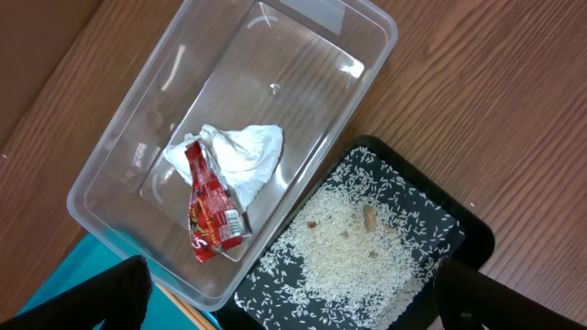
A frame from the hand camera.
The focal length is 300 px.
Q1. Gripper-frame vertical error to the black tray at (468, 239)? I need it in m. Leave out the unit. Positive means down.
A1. +0.148

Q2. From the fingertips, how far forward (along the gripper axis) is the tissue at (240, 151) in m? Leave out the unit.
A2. 0.246

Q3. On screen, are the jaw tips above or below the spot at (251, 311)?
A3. above

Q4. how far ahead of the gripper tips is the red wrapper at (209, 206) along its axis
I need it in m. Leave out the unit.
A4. 0.215

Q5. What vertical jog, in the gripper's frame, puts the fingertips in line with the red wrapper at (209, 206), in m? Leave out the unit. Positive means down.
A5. +0.114

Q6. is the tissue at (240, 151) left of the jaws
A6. yes

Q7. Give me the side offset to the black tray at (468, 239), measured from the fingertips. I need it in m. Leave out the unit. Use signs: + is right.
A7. +0.201

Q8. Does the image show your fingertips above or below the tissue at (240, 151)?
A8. below

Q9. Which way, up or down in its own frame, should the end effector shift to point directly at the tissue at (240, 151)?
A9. down

